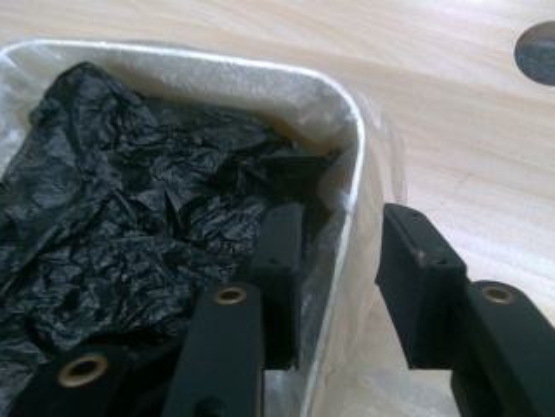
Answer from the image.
**Find the real distance, not the image one, between the spot at pixel (x=240, y=204) and the spot at pixel (x=115, y=214).
(A) 16 mm
(B) 55 mm
(C) 24 mm
(D) 37 mm**
D

**Please report the distance between the lens and the spot at pixel (x=389, y=44).
(A) 621 mm
(B) 270 mm
(C) 409 mm**
B

**the camera and the spot at pixel (x=177, y=296) less than 60 mm apart?
(A) Yes
(B) No**
B

